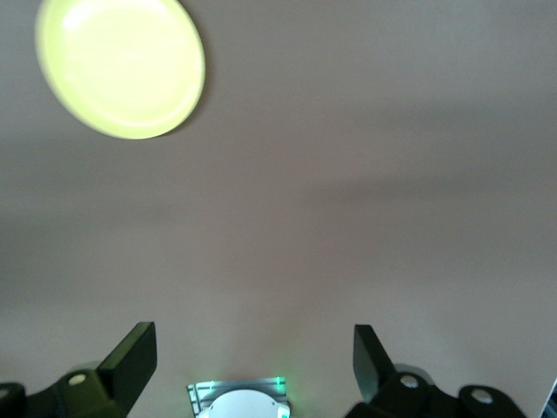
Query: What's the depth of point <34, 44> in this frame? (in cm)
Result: about 39.9 cm
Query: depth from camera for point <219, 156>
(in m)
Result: about 0.468 m
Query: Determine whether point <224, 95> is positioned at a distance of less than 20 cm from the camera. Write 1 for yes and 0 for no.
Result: 0
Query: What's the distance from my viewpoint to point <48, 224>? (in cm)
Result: about 50.1 cm
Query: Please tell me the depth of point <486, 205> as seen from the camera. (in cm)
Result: about 52.0 cm
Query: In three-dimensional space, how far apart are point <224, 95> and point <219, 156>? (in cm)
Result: about 8.2 cm
